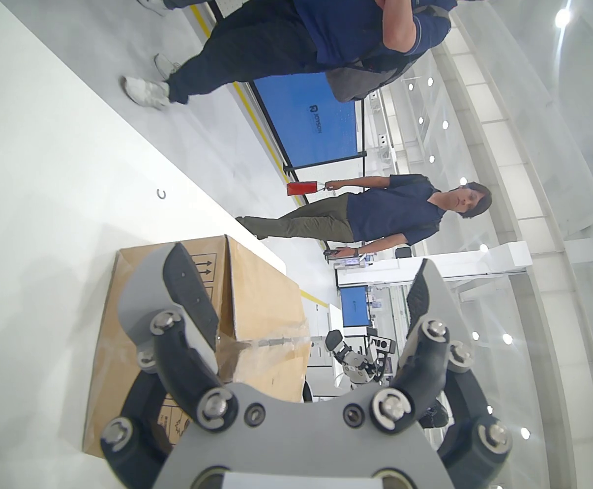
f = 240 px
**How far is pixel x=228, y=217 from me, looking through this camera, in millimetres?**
598 millimetres

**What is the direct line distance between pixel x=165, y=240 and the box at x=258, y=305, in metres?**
0.21 metres

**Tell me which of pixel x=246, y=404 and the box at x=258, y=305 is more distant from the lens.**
The box at x=258, y=305

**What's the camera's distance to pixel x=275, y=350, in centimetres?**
33 centimetres

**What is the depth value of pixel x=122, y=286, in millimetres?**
293 millimetres

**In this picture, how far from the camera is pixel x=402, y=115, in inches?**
207 inches

